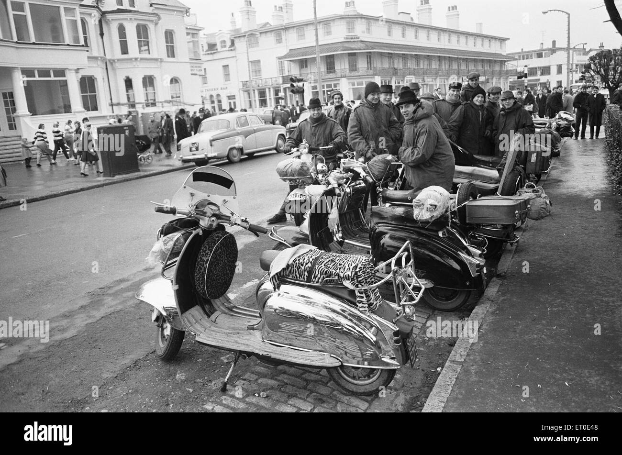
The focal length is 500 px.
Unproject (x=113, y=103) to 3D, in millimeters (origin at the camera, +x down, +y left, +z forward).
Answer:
(-8438, 13439, 33875)

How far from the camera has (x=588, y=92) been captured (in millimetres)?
16906

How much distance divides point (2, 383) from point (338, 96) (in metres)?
9.57

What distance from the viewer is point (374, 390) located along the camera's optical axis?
11.6ft

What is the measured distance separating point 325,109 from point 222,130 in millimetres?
9851

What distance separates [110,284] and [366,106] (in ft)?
16.5

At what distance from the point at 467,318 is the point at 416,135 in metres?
2.10

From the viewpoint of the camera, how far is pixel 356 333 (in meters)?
3.33

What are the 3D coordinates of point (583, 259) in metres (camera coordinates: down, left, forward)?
(0.37, -3.17, 5.79)

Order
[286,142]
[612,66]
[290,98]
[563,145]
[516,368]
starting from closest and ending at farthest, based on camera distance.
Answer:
1. [516,368]
2. [286,142]
3. [563,145]
4. [612,66]
5. [290,98]

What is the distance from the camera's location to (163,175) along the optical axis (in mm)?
17219

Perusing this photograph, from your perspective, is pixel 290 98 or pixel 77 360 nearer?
pixel 77 360

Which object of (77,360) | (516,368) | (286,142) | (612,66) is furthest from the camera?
(612,66)

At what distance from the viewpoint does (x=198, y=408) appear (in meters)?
3.59

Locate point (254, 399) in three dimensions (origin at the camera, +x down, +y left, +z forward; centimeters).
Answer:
(126, 41, 365)

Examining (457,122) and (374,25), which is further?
(374,25)

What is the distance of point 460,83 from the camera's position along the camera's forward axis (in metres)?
11.1

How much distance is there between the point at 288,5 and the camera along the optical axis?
61750mm

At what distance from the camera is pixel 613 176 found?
380 inches

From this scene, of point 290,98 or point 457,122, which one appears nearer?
point 457,122

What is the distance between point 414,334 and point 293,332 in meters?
1.46

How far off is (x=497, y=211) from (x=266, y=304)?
270 cm

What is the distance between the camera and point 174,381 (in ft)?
13.1
